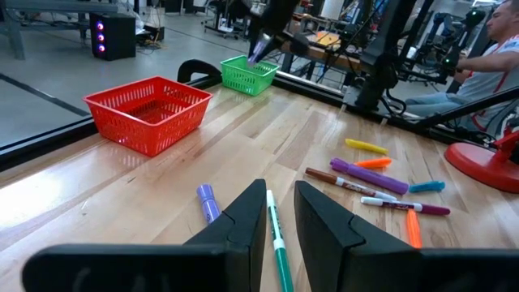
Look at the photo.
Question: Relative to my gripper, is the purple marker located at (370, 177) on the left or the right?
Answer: Right.

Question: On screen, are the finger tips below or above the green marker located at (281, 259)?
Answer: Above.

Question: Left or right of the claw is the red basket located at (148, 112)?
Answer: Left.

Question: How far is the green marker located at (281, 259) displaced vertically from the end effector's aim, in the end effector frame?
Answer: 12.6 cm down.

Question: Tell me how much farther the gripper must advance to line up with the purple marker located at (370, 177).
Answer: Roughly 27.9 cm.

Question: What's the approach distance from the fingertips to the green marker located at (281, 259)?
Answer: Roughly 9.8 cm.

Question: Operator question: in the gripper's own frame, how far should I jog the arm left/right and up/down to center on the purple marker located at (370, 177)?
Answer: 16.1 cm right and 12.9 cm down.

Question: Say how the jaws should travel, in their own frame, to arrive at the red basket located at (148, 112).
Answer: 20.3 cm left, 3.9 cm down and 34.3 cm forward.

